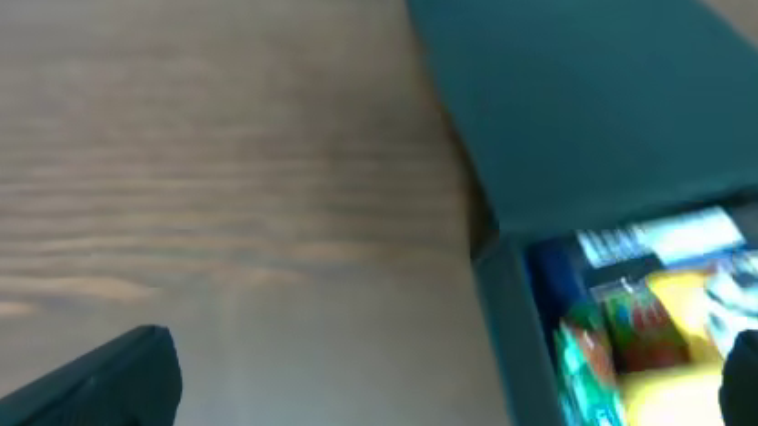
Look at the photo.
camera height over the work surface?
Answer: ~32.9 centimeters
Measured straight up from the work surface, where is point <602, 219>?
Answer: ~6.7 centimeters
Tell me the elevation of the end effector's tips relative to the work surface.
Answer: ~22.9 centimeters
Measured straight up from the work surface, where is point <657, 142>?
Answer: ~6.4 centimeters
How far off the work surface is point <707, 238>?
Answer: ~7.0 centimeters
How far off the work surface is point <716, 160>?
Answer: ~7.1 centimeters
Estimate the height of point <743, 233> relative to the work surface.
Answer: ~7.0 centimeters
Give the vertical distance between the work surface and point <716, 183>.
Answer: ~7.3 centimeters
